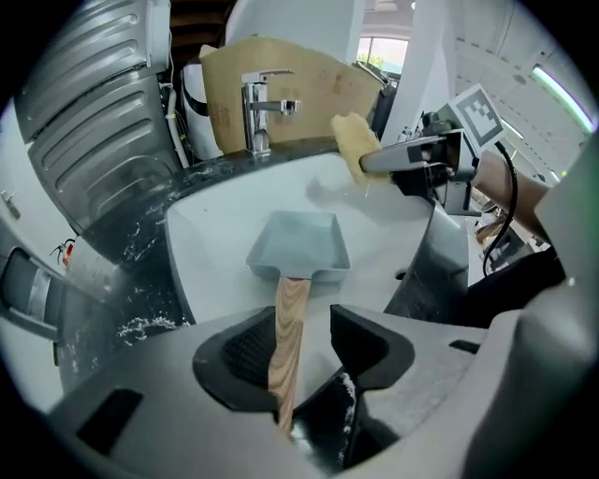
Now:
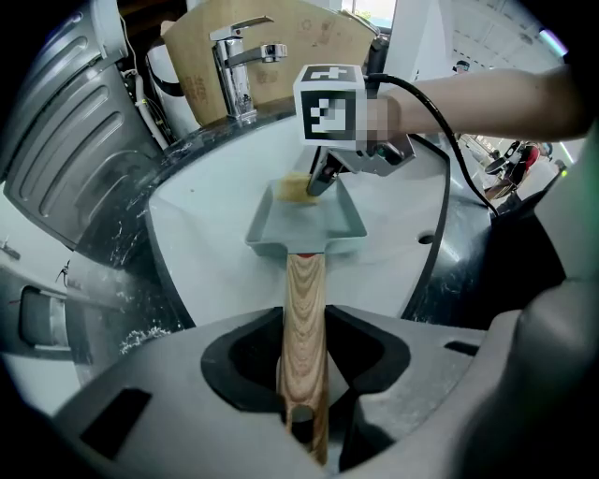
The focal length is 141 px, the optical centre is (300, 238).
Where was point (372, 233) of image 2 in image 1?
[355, 267]
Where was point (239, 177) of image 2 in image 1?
[247, 205]
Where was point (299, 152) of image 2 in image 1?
[302, 191]
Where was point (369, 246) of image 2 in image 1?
[350, 278]
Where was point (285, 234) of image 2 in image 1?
[281, 259]
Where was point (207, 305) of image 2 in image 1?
[207, 307]
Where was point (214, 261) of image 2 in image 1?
[216, 274]
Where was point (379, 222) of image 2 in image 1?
[363, 258]
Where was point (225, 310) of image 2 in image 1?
[220, 314]
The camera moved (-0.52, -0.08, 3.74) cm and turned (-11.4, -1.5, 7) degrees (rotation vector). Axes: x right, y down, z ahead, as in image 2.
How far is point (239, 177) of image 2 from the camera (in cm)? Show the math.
Match in image 1: (247, 205)
Lens distortion: too large to triangulate
Estimated depth ≈ 24.7 cm
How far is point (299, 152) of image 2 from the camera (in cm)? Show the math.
Match in image 1: (302, 191)
Lens distortion: too large to triangulate
Estimated depth ≈ 31.4 cm
